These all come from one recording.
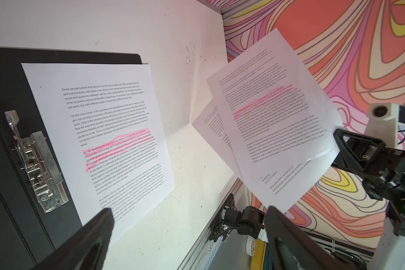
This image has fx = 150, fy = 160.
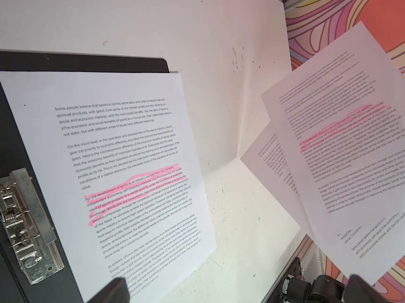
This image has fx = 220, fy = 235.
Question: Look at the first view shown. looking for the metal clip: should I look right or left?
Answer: Left

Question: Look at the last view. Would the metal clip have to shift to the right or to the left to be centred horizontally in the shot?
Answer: Right

